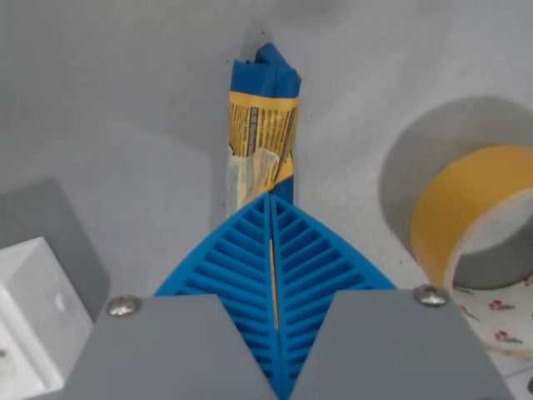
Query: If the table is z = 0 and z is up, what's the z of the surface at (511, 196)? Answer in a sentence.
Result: Relative to the table, the height of the surface at (511, 196) is 4.9 centimeters.
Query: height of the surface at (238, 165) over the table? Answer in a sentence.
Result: Measured up from the table, the surface at (238, 165) is at 3.4 centimeters.
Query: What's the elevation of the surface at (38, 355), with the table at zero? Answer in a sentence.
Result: The surface at (38, 355) is 4.8 centimeters above the table.
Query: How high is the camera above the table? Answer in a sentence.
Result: The camera is 23.0 centimeters above the table.
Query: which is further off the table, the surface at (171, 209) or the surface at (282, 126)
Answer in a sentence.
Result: The one that's higher is the surface at (282, 126).
